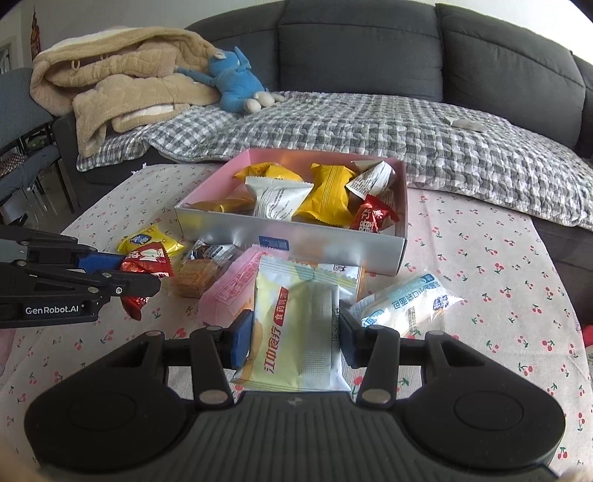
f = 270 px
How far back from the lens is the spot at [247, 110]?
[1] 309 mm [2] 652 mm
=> 2
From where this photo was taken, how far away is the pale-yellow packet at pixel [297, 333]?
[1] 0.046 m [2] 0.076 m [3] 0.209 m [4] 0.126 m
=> 4
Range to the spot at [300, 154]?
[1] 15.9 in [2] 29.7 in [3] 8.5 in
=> 1
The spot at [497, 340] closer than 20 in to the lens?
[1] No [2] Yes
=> 2
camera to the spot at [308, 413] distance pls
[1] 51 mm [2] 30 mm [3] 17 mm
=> 1
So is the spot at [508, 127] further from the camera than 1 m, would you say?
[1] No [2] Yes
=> 1
